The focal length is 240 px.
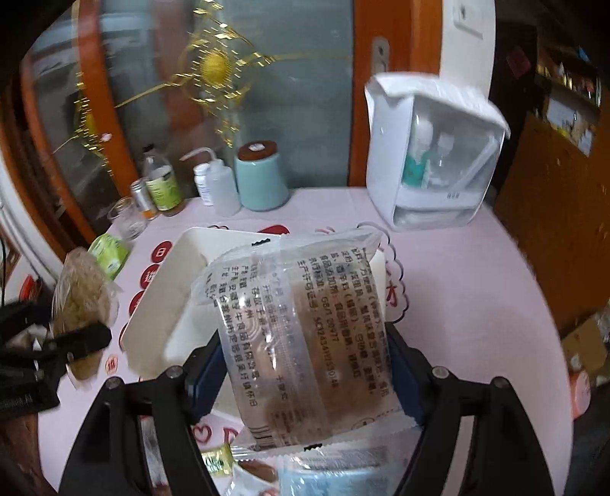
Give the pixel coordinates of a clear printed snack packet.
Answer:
(301, 336)

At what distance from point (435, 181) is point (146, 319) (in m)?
0.524

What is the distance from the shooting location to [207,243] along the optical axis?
0.361 m

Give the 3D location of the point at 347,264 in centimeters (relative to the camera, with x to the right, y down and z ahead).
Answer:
(1.8, 0.1, 9.8)

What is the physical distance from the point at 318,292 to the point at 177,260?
0.312 metres

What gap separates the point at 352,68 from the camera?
35.4cm

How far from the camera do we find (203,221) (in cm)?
49.0

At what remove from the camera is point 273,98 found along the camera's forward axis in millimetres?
412

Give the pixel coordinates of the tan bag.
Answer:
(82, 301)

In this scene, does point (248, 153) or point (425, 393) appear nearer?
point (425, 393)

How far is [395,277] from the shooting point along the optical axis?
0.372 metres

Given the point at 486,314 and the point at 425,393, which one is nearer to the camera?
the point at 425,393

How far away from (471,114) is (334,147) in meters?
0.332

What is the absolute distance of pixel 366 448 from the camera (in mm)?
191

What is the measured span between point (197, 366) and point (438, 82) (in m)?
0.455

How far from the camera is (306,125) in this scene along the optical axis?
46.8 cm

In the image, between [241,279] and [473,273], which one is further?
[473,273]

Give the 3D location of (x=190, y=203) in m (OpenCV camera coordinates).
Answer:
(-0.301, -0.154, 0.544)

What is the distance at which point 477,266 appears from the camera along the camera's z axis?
1.238 feet
